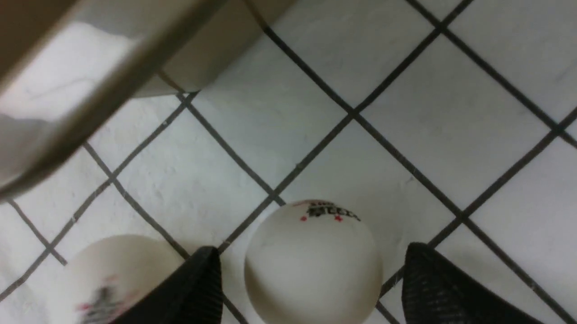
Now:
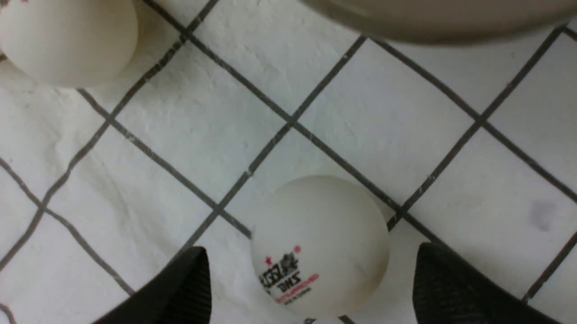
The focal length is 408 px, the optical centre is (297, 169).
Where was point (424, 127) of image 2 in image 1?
[223, 195]
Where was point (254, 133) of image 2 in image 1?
[82, 184]
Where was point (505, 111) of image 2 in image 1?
[296, 189]
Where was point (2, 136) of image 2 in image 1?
out of view
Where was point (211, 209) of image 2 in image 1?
[42, 246]
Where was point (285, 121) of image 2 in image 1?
[107, 176]
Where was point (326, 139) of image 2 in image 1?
[139, 196]
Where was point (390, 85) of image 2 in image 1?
[197, 153]
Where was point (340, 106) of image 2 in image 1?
[153, 168]
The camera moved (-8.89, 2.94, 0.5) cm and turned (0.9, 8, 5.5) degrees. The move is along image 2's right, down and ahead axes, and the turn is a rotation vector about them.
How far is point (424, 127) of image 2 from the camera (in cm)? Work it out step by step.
In image 1: (223, 195)
Lens distortion: small
Without the rotation = (223, 195) rotated by (-0.9, -8, -5.5) degrees = (165, 213)
Disparity in x = 165 - 424 = -259 px
Pixels from centre = 165 - 297 = -132 px
Depth = (focal length × move right - pixels from centre × move ahead) / disparity = (408 × (-8.89) - (-132) × 0.5) / (-259) = (-3627.12 - (-66)) / (-259) = -3561.12 / (-259) = 13.7 cm
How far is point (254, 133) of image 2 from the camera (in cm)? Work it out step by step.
In image 1: (82, 184)
Lens distortion: small
Without the rotation = (82, 184) rotated by (-0.9, -8, -5.5) degrees = (6, 217)
Disparity in x = 6 - 254 = -248 px
Pixels from centre = 6 - 297 = -291 px
Depth = (focal length × move right - pixels from centre × move ahead) / disparity = (408 × (-8.89) - (-291) × 0.5) / (-248) = (-3627.12 - (-145.5)) / (-248) = -3481.62 / (-248) = 14.0 cm
